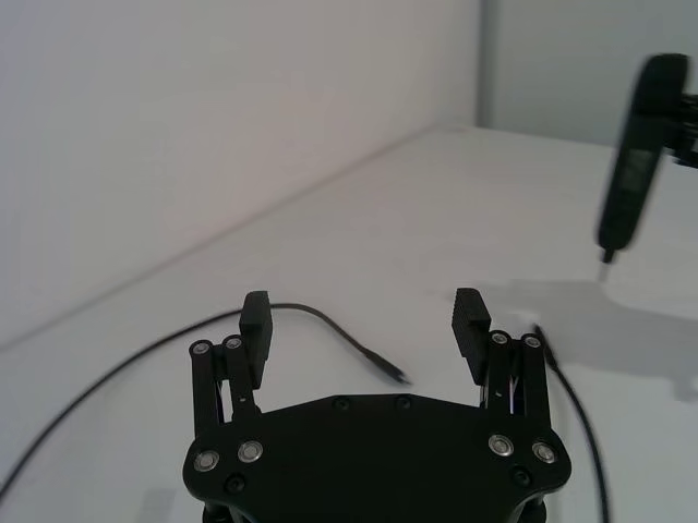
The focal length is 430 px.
> Looking at this photo, would you say pixel (101, 470) is nearer to the camera than pixel (120, 302)?
yes
> Estimate the distance between the camera and pixel (575, 186). [mm]
561
> Farther one, pixel (348, 77) or pixel (525, 241)?
pixel (348, 77)
> Give an estimate of the distance between pixel (107, 462) and pixel (262, 175). [mm]
345
> Out of pixel (107, 462) and pixel (262, 175), which is closer in?
pixel (107, 462)
